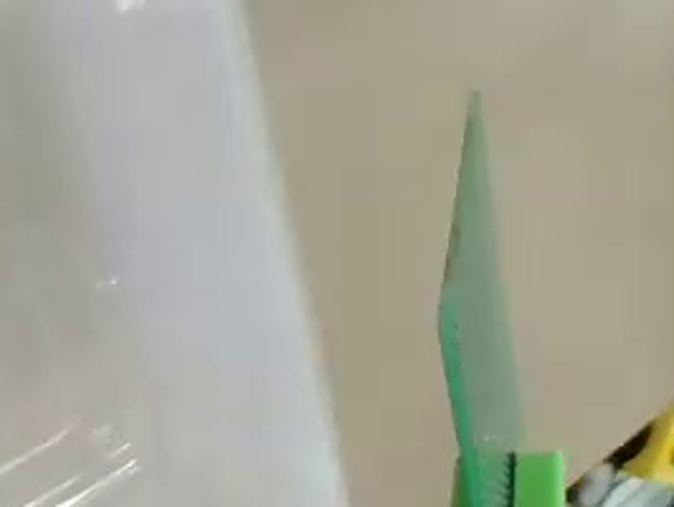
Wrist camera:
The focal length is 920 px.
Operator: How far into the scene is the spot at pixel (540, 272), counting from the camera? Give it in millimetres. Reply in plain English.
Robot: In this image, the depth of the spot at pixel (540, 272) is roughly 482 millimetres.
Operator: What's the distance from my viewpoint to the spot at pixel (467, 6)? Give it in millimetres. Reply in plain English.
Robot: The spot at pixel (467, 6) is at a depth of 405 millimetres.
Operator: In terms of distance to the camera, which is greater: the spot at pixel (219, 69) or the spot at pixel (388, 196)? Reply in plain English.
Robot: Of the pair the spot at pixel (219, 69) and the spot at pixel (388, 196), the one farther out is the spot at pixel (388, 196).
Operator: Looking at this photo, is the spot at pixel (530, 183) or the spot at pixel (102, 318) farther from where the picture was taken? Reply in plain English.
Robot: Between the spot at pixel (102, 318) and the spot at pixel (530, 183), the one that lies farther from the camera is the spot at pixel (530, 183).
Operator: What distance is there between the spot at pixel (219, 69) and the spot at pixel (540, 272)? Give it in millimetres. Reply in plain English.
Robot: The distance of the spot at pixel (219, 69) from the spot at pixel (540, 272) is about 223 millimetres.
